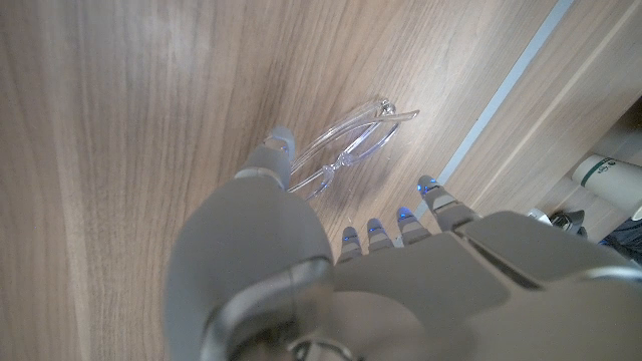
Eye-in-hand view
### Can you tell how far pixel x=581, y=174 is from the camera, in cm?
45.9

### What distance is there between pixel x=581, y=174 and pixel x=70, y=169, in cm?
77.5

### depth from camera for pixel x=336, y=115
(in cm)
19.7

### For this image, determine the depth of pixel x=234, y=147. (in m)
0.184

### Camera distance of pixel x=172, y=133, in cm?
16.5

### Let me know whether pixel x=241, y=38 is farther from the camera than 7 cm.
Yes.

